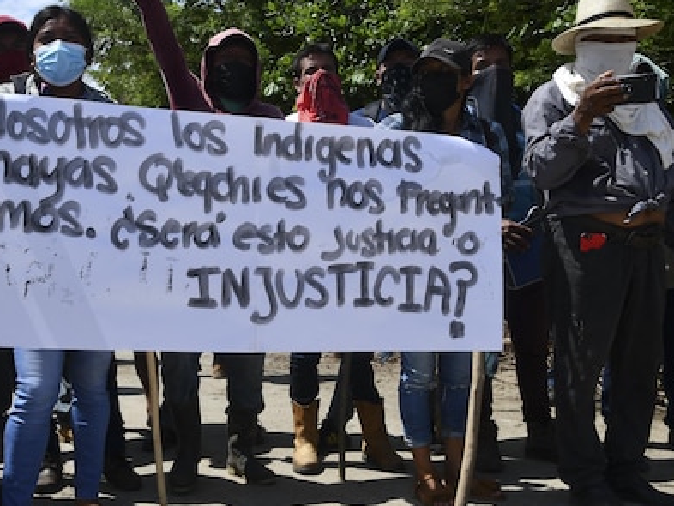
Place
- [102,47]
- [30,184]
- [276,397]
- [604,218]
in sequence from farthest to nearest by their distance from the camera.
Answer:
[102,47] → [276,397] → [604,218] → [30,184]

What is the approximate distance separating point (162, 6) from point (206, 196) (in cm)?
105

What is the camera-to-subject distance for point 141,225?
3.74 metres

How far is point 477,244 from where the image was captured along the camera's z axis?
13.7 ft

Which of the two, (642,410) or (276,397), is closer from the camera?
(642,410)

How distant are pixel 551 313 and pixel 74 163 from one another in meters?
2.27

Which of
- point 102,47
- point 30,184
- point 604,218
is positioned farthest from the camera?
point 102,47

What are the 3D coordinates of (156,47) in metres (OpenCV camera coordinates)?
(-0.76, -0.87, 4.43)

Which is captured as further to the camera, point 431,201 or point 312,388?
point 312,388

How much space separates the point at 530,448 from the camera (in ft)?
17.7

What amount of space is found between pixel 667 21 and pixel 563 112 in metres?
2.76

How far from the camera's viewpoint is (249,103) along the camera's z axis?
4683 mm

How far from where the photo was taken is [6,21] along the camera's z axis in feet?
16.1

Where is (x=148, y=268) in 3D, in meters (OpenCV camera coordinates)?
(-0.67, 0.06, 3.73)

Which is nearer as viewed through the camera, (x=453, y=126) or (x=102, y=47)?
(x=453, y=126)

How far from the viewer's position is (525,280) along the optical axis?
5.19 meters

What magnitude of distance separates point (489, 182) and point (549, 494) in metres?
1.46

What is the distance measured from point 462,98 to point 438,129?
0.54 feet

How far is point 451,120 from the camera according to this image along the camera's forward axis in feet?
14.6

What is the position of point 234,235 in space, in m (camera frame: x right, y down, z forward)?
(-0.38, -0.06, 3.86)

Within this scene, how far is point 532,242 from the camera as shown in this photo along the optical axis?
531 centimetres

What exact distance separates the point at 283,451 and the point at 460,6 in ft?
12.0

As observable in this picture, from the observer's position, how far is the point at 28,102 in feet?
11.9
